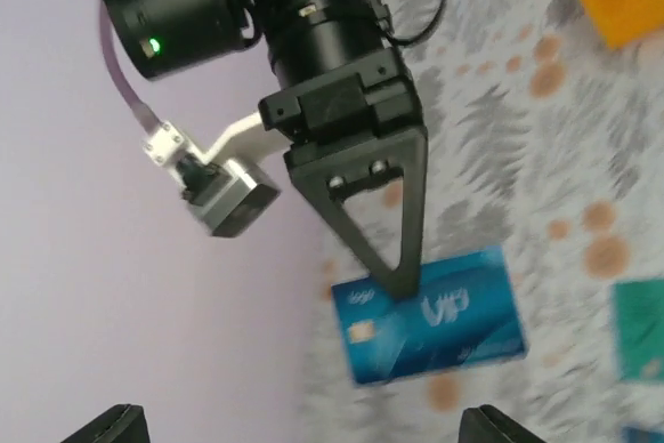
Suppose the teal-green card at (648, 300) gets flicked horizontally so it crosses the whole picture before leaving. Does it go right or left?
Left.
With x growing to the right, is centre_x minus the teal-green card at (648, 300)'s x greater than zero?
No.
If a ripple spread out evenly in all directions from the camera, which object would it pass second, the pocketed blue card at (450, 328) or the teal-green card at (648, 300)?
The teal-green card.
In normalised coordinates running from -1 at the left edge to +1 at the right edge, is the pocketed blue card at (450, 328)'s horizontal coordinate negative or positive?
Positive.
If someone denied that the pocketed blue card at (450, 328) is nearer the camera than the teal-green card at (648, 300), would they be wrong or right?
Wrong.
